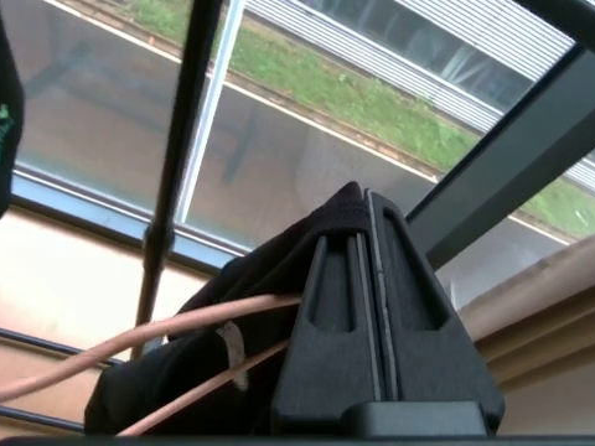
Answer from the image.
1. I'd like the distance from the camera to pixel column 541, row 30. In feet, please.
roughly 2.3 ft
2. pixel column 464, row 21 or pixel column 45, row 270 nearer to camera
pixel column 464, row 21
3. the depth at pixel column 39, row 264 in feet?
roughly 4.0 ft
